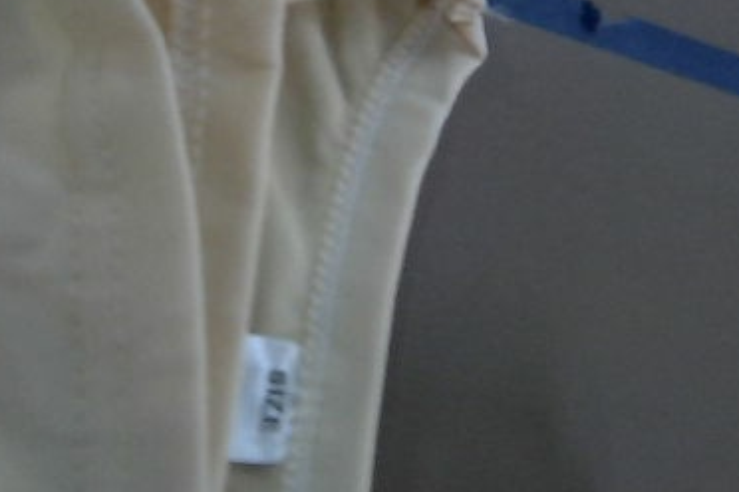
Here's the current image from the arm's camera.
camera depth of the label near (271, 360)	6 in
